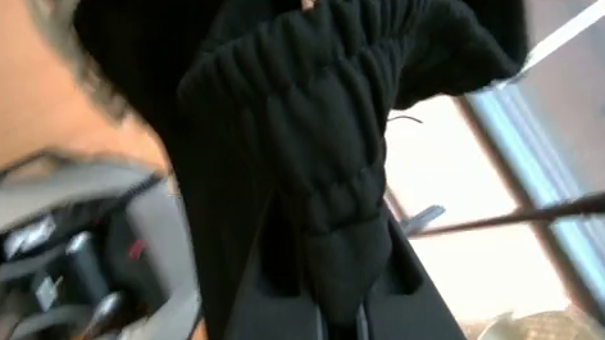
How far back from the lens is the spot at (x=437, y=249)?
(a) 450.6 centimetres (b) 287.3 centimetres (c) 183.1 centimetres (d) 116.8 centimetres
d
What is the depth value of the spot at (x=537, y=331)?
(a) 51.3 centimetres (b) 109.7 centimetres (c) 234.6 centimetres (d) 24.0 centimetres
b
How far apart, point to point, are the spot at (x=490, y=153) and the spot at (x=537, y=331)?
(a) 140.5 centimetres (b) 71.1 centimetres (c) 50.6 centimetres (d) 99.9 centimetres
c
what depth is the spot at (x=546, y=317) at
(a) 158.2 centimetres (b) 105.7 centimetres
b
